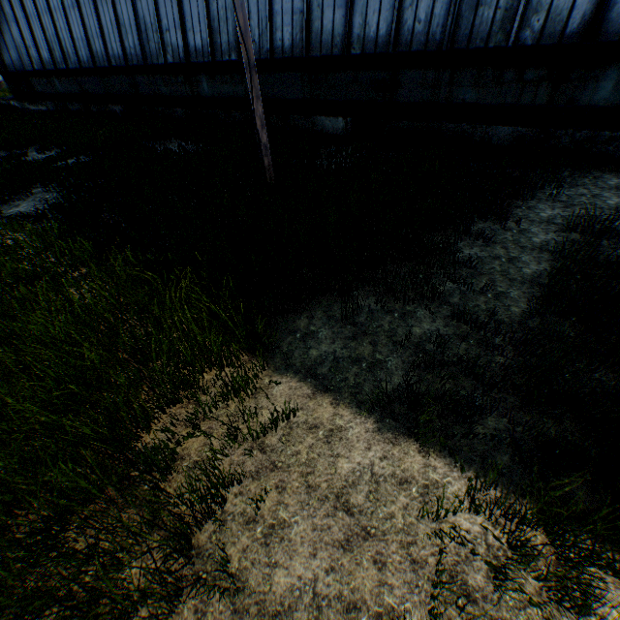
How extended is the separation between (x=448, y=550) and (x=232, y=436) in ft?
7.17

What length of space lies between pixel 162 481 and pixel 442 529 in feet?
8.48

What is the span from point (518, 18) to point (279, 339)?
29.3 ft

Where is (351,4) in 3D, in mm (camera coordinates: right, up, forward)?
(1141, 8473, 8594)

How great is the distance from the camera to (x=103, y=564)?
8.02ft

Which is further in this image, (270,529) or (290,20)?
(290,20)

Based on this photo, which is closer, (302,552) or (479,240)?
(302,552)

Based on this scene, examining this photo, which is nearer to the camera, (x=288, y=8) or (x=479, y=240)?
(x=479, y=240)

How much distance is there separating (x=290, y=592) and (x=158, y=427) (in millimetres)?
2071

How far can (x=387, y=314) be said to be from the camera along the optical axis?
4414 millimetres

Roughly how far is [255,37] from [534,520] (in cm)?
1405

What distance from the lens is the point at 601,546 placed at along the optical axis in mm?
2402

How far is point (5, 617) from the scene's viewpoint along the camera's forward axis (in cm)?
226

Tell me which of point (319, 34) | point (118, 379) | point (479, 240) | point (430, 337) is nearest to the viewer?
point (118, 379)

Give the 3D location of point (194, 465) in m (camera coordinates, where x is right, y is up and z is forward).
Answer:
(-1.07, -1.44, 2.87)

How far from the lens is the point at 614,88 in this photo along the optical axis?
6.74 m

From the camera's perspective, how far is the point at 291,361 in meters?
3.96

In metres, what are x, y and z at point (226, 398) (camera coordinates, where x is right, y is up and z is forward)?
(-0.95, -1.01, 3.53)

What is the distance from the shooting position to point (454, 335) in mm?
4027

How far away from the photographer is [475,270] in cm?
493

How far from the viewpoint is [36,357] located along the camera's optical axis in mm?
3977

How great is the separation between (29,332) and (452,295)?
609 cm

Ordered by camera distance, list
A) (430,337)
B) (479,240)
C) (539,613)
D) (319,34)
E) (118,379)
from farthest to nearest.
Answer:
(319,34) > (479,240) > (430,337) > (118,379) > (539,613)
